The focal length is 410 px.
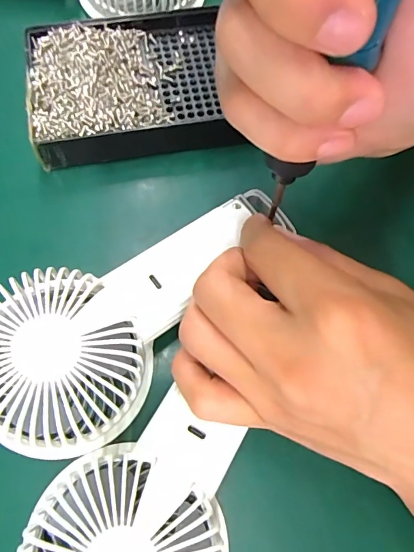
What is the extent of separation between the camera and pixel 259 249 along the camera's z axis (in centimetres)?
16.6

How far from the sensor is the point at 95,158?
0.823 ft

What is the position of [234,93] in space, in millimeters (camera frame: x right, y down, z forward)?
(8, -58, 136)

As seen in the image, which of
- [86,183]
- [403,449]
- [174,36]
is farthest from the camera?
[174,36]

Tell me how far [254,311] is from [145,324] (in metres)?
0.06

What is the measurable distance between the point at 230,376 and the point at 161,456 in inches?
1.78

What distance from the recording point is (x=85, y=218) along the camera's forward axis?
24.4 centimetres

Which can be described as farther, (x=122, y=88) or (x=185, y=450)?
(x=122, y=88)

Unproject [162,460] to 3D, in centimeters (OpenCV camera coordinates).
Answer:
(-1.9, 7.7, 16.5)

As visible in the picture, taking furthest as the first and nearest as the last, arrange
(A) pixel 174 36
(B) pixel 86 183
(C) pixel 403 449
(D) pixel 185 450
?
(A) pixel 174 36 → (B) pixel 86 183 → (D) pixel 185 450 → (C) pixel 403 449

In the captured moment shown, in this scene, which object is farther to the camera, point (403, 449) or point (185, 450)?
point (185, 450)

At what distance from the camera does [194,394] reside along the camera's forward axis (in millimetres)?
165

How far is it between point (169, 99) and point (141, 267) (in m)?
0.12

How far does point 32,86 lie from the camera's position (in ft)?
0.80

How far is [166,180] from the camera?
254mm

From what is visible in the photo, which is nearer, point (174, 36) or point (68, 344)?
point (68, 344)

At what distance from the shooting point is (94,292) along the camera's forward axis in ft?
0.61

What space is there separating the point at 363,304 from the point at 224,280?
0.05 metres

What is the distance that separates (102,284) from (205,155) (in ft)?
0.39

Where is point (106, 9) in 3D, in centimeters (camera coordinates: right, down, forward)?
(-6.9, -18.0, 28.7)

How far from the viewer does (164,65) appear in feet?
0.88

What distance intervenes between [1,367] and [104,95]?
16.7cm

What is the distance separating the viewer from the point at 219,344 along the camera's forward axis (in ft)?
0.53
